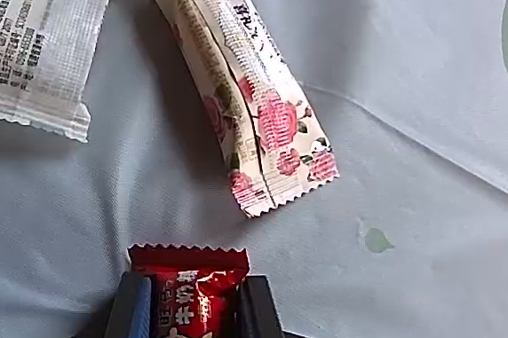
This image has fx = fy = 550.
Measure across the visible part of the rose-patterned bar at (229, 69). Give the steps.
True size: about 2.4 cm
Opposite edges: (196, 86), (275, 47)
Size in pixels = sqrt((275 - 196)^2 + (86 - 47)^2) = 88 px
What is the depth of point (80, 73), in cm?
13.0
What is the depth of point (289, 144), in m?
0.138
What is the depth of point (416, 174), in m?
0.152
